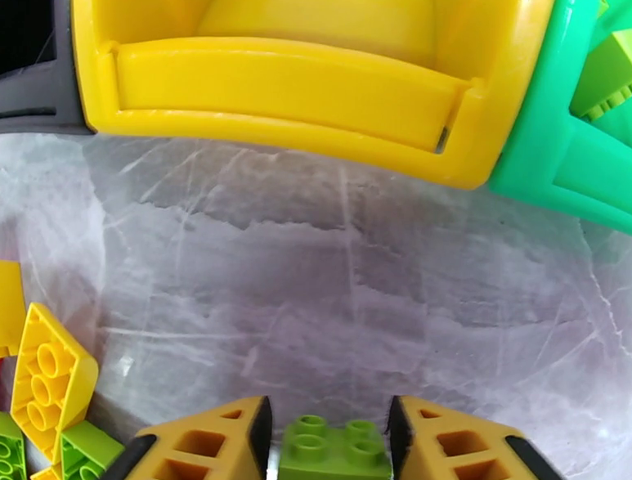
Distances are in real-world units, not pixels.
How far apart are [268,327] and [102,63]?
9.7 centimetres

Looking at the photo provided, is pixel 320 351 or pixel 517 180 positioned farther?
pixel 320 351

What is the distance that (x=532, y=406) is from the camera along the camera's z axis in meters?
0.102

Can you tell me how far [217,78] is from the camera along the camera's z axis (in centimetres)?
7.5

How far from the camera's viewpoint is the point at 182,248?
11.3 cm

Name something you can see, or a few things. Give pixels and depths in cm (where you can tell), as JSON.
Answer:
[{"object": "small green lego", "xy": [333, 450], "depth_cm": 8.0}, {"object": "yellow bin", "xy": [278, 79], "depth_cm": 7.4}, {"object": "green brick", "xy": [612, 71]}]

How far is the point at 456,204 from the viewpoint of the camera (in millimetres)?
112

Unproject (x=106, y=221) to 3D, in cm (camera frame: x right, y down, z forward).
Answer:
(-8.2, -0.7, 11.6)

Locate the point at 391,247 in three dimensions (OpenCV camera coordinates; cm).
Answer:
(2.4, 0.2, 11.1)

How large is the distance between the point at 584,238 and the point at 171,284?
162 millimetres

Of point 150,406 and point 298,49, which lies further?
point 150,406

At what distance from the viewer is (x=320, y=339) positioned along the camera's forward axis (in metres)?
0.109

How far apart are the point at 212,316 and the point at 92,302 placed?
2.11 inches

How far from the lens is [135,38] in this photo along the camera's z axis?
80mm

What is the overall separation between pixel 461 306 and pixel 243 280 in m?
0.074

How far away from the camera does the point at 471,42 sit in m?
0.074

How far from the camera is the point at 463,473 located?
5.5 centimetres
